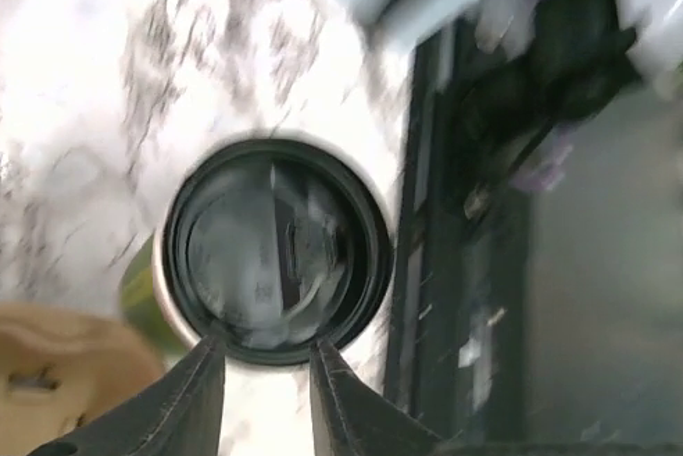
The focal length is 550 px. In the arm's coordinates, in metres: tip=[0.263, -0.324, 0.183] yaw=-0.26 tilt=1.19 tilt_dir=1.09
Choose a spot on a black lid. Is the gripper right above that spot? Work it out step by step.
Black lid: pixel (278, 245)
Going straight down, the gripper lands at: (127, 388)
Error right in the image ≈ 0.031 m
Error up in the image ≈ 0.052 m
Image right, in the arm's axes = (cos(yaw), sin(yaw)) = (cos(-0.26), sin(-0.26)) = (0.966, -0.257)
Image up, in the arm's axes = (-sin(yaw), cos(yaw)) = (0.257, 0.966)
Move = error right × image right + error up × image up = 0.031 × (0.966, -0.257) + 0.052 × (0.257, 0.966) = (0.043, 0.042) m
New position = tip + move = (0.263, -0.324) + (0.043, 0.042) = (0.306, -0.282) m
Distance to move = √(0.043² + 0.042²) = 0.060 m
Lined up (within 0.02 m)? 0.060 ≥ 0.02, so no
